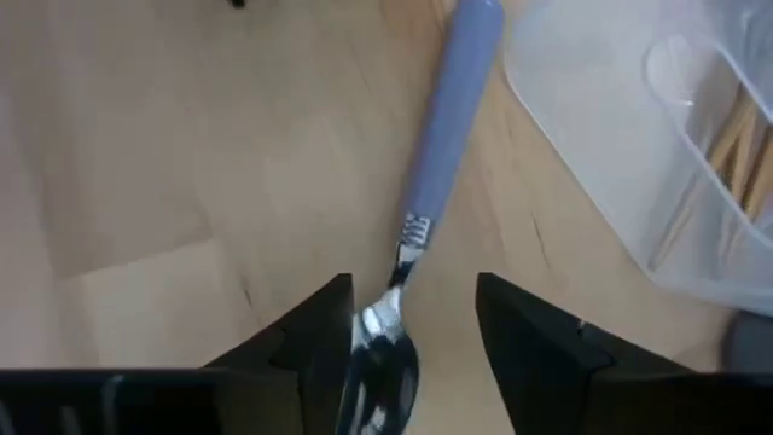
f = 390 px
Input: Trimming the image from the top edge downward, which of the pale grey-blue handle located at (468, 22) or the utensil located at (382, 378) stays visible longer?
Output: The utensil.
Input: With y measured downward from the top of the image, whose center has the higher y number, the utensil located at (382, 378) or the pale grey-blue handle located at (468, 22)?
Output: The utensil.
